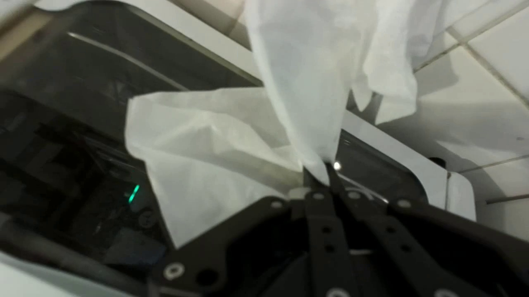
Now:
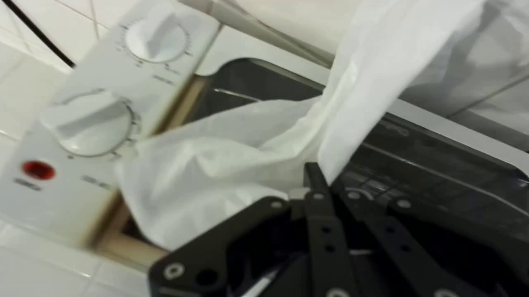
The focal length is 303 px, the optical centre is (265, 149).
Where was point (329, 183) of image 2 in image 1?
on the gripper
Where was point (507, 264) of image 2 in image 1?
on the gripper
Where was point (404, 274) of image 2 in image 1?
on the gripper
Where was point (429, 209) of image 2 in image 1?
on the gripper
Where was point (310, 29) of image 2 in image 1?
out of view
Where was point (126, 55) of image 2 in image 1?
out of view
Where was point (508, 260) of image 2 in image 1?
on the gripper
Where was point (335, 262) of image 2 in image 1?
on the gripper
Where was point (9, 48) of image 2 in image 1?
out of view
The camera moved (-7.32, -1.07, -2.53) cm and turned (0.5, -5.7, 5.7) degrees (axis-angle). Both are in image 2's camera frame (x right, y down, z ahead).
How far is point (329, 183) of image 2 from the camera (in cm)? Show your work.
Match in image 1: it moves with the camera, so can't triangulate
Estimated depth ≈ 14.3 cm
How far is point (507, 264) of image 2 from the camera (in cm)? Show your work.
Match in image 1: it moves with the camera, so can't triangulate
Estimated depth ≈ 9.0 cm
